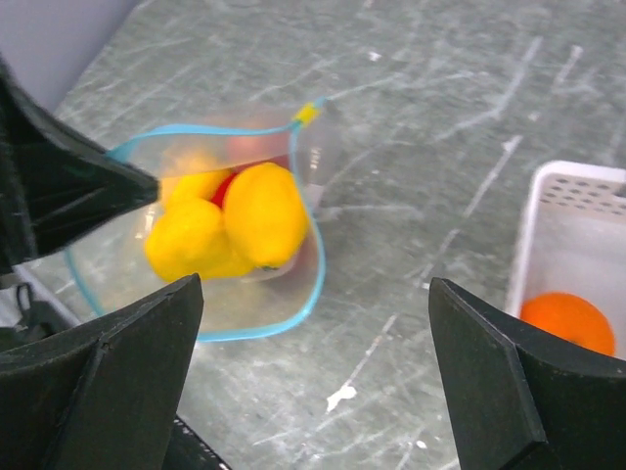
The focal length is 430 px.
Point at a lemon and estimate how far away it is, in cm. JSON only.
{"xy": [265, 215], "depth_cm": 31.9}
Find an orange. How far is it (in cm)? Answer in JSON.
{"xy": [558, 312], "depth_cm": 32.0}
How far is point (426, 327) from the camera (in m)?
0.400
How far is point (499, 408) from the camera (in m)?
0.086
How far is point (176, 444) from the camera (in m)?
0.424
